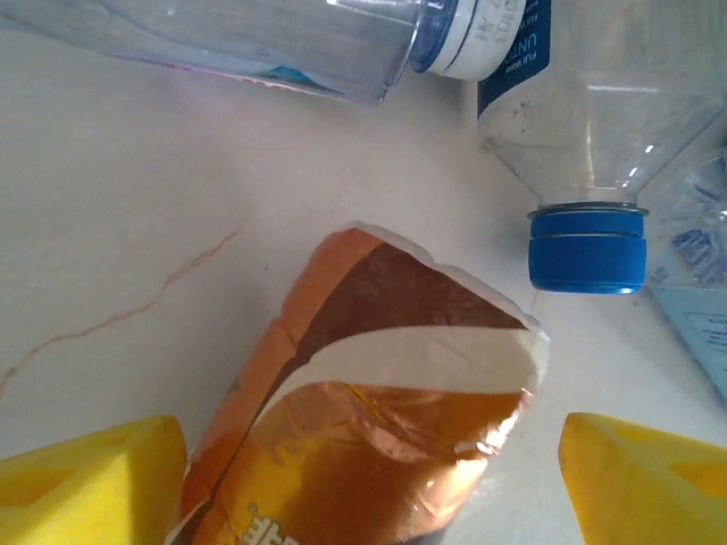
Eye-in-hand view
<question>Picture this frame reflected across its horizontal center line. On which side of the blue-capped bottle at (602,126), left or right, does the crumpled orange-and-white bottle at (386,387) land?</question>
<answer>Left</answer>
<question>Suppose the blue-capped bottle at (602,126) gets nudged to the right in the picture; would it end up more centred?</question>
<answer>No</answer>
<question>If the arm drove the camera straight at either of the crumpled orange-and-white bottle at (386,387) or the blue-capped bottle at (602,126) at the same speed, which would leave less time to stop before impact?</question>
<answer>The crumpled orange-and-white bottle</answer>
